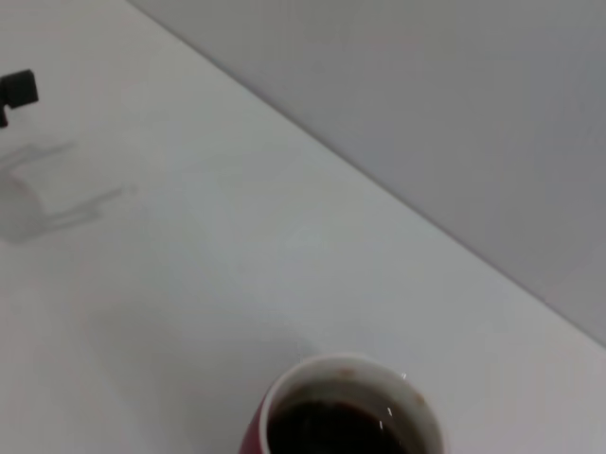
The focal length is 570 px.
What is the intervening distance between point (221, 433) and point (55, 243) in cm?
17.5

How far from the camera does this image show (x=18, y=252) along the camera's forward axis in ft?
1.234

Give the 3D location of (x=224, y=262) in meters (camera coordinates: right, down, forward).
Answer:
(-0.059, 0.024, 0.398)

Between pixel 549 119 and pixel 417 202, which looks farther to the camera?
pixel 417 202

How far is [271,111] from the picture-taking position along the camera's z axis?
54.0cm

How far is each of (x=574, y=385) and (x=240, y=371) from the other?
0.215 metres

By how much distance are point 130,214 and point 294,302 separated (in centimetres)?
13.8

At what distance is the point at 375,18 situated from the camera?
0.408m

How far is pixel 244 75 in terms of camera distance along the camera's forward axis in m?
0.555

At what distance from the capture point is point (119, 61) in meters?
0.559

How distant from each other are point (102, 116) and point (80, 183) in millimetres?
88

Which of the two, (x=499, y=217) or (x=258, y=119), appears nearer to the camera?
(x=499, y=217)

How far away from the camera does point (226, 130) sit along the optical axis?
0.507 m

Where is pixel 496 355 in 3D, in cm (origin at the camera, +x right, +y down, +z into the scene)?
(12.3, 8.4, 38.0)

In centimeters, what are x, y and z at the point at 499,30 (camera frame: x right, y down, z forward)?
(11.4, -11.9, 34.6)

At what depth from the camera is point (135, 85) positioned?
0.534m

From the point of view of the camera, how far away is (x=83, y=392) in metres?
0.315

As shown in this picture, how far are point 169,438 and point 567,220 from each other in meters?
0.277

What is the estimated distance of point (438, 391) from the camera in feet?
1.160

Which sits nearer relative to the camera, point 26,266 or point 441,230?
point 26,266
